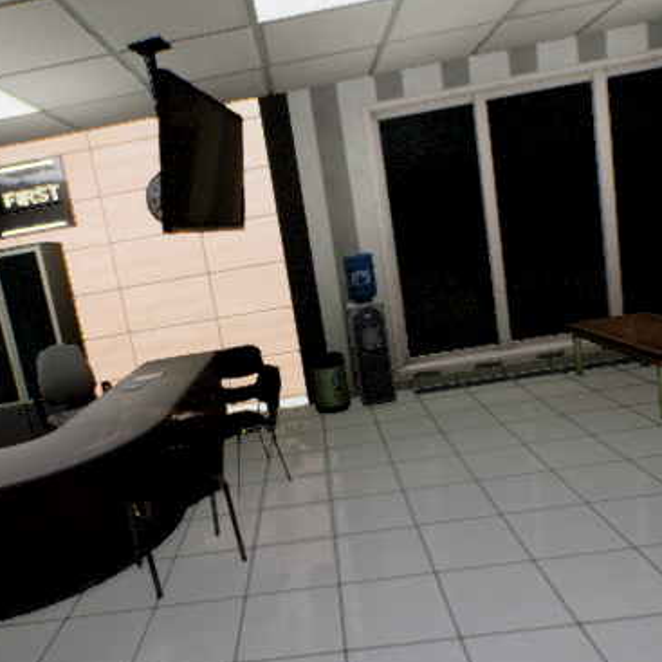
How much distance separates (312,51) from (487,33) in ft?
5.34

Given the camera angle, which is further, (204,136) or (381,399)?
(381,399)

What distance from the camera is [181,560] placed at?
346cm

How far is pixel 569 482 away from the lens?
12.6 ft

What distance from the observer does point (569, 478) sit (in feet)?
12.8

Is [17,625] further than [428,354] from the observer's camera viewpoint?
No

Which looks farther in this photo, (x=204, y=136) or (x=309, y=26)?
(x=309, y=26)

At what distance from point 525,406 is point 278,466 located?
2.30 metres

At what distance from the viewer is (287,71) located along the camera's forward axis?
205 inches

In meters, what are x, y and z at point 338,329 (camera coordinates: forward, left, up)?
(6.37, -0.05, 0.01)

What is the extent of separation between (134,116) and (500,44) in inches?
142

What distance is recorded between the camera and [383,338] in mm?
5923

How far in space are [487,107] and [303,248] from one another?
2.41 metres

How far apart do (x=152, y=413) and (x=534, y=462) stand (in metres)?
2.71

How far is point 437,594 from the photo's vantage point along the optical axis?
9.37ft

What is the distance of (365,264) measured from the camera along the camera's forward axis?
585cm

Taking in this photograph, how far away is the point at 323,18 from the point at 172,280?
3.13 meters

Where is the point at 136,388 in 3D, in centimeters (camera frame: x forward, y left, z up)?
(486, 171, -51)

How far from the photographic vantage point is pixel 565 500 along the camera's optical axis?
362cm

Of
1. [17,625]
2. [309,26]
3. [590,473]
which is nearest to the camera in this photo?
[17,625]

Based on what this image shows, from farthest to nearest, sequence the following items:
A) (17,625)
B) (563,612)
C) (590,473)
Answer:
(590,473) > (17,625) > (563,612)

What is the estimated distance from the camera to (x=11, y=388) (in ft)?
18.9

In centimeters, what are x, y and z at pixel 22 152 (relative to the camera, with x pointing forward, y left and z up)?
(591, 331, 190)
